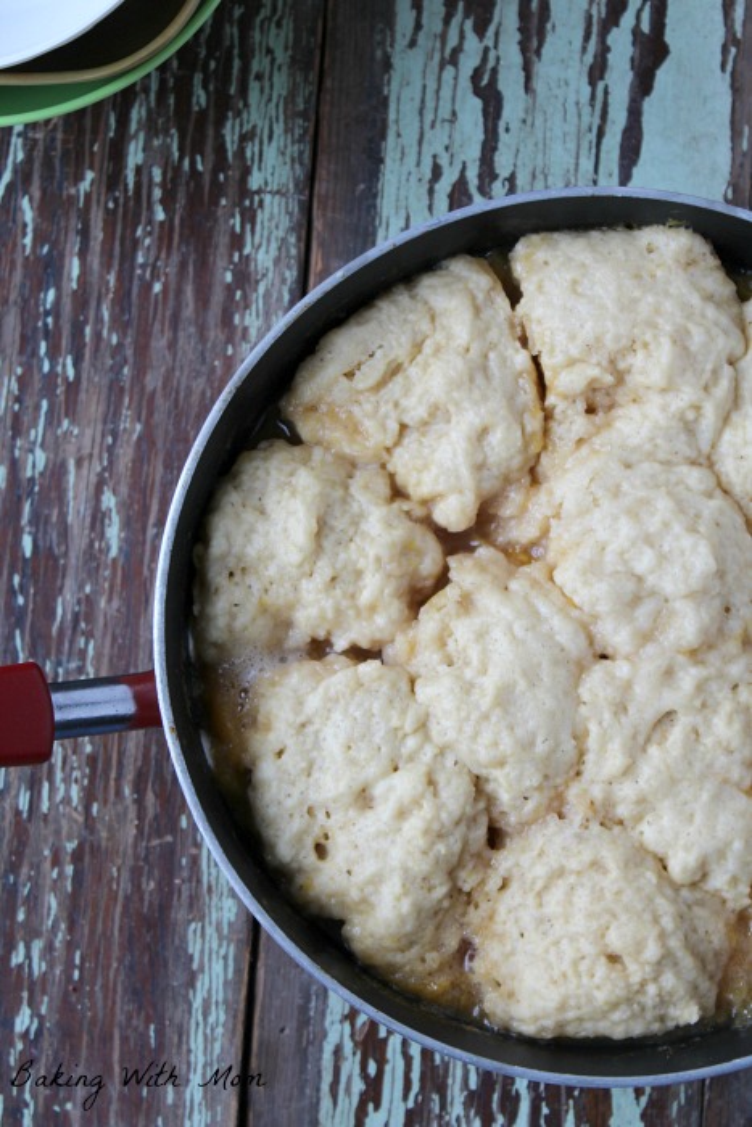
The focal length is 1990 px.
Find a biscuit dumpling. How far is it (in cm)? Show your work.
Location: (364, 809)
Endpoints: (297, 664), (435, 970)
Size in the image = √((435 - 297)² + (970 - 664)²) = 336 px
Physical size ≈ 10.2 cm
Depth = focal length · physical size / size in the image = 1990 · 10.2 / 336 = 60.4 cm
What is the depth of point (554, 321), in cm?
62.0
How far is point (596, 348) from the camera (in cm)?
61.5
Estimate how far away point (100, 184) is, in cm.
72.0
